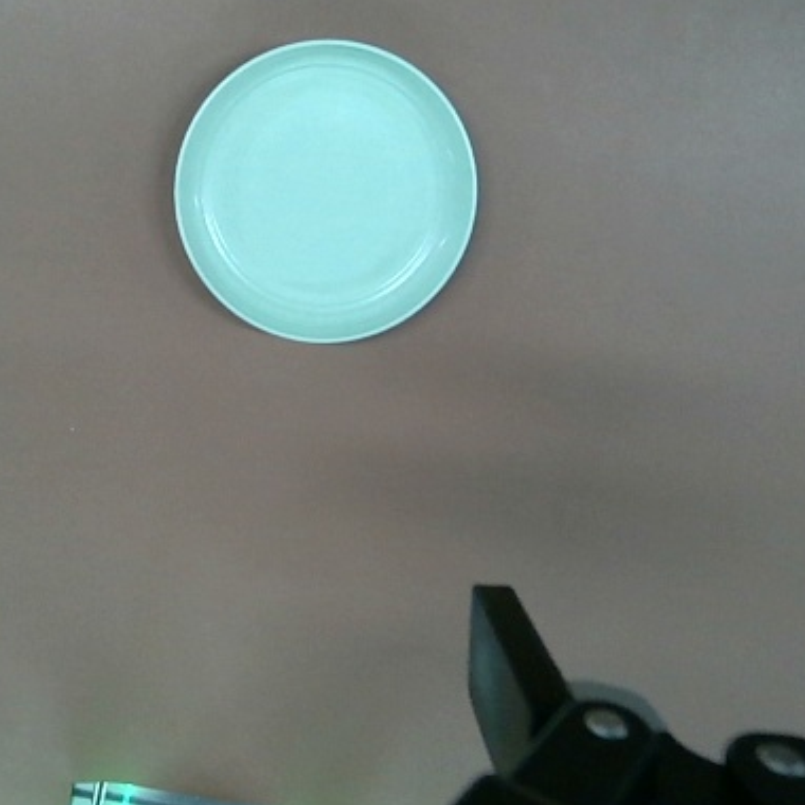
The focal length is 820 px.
Operator: Any idea how wide the green plate is? In cm, please.
Robot: ~20.0 cm
